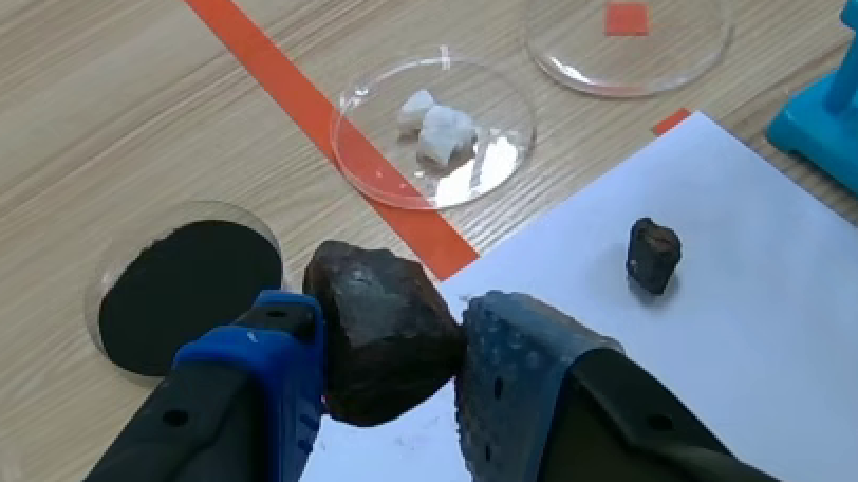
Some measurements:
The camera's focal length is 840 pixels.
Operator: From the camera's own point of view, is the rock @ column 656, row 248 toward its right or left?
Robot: Right
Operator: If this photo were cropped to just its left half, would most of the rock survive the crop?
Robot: No
